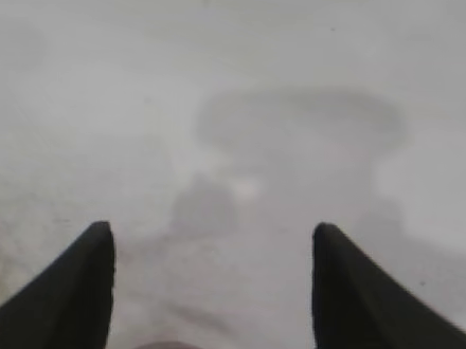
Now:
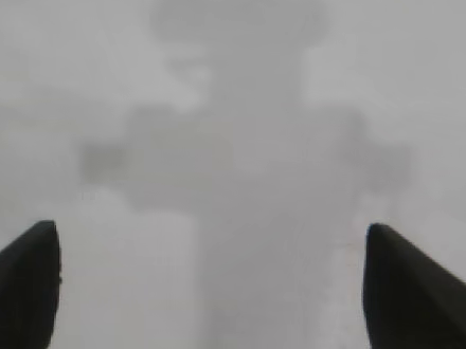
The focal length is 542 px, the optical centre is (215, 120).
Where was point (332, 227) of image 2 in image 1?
out of view
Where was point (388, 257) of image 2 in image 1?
on the gripper
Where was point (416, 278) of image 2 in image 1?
on the gripper
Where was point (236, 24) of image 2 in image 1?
out of view
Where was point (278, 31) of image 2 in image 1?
out of view
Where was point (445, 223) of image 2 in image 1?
out of view
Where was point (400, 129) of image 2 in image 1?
out of view
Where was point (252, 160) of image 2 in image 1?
out of view
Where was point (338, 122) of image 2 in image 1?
out of view
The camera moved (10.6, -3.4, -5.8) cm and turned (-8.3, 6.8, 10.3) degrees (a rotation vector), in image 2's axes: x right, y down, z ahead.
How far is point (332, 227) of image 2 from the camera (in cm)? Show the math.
Match in image 1: out of view, so can't triangulate
Depth ≈ 29.8 cm
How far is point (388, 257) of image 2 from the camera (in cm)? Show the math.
Match in image 1: it moves with the camera, so can't triangulate
Depth ≈ 10.7 cm
